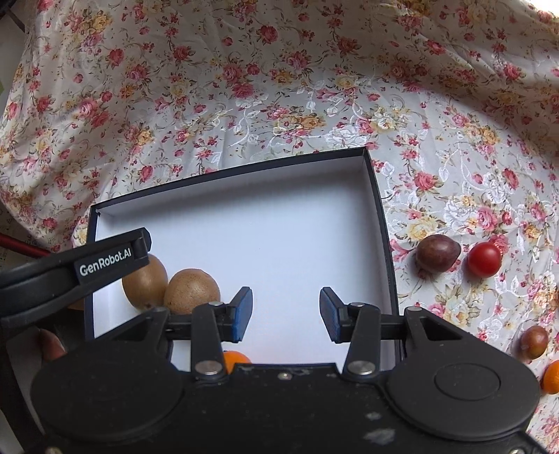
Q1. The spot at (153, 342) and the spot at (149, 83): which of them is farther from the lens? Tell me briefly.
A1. The spot at (149, 83) is further.

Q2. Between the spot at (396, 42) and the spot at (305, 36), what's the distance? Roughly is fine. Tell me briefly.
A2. Just about 12 cm.

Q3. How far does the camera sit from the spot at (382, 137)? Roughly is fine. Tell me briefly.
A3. About 26 cm.

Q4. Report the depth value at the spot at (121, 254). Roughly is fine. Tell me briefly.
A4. The camera is 13 cm from the spot at (121, 254).

